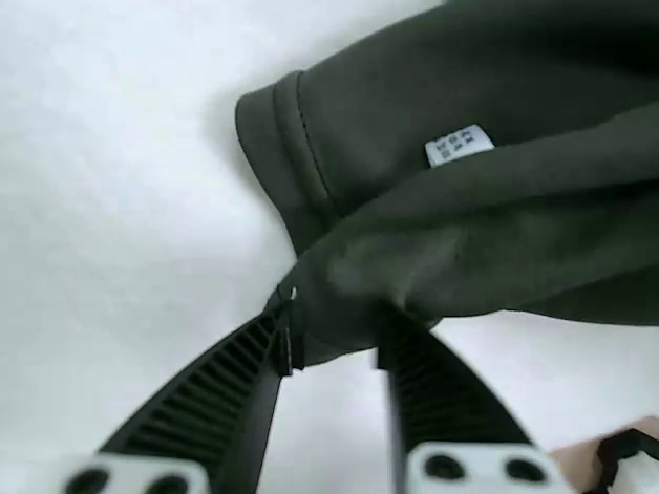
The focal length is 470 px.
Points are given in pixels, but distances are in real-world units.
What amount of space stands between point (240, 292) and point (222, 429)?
0.257ft

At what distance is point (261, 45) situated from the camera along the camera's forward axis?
5.25 inches

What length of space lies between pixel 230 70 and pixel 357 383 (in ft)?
0.377

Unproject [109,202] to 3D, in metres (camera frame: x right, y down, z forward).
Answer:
(-0.070, -0.014, 0.151)

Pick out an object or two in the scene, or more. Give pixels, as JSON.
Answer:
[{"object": "black shirt", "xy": [495, 238]}]

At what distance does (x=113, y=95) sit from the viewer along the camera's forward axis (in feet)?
0.456

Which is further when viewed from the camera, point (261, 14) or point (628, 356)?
point (628, 356)

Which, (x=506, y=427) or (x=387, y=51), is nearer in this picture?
(x=506, y=427)

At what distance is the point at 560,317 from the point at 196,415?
12.4 centimetres

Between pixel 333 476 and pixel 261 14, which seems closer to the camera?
pixel 261 14

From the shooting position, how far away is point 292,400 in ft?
0.585

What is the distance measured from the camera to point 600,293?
153mm

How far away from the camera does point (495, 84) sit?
128mm

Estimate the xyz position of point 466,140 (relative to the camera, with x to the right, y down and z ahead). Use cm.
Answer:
(3.8, -3.0, 13.3)

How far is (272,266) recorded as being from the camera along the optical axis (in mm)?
158

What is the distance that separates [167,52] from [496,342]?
0.463ft

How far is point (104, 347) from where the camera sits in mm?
171

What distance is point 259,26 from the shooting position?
0.132 metres
